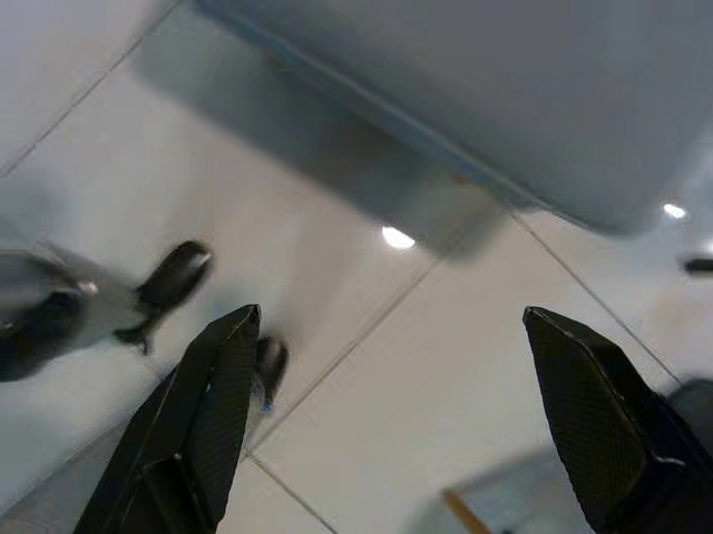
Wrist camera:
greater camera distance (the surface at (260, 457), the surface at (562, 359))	The surface at (260, 457)
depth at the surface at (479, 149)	32 cm
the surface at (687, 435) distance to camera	7 cm
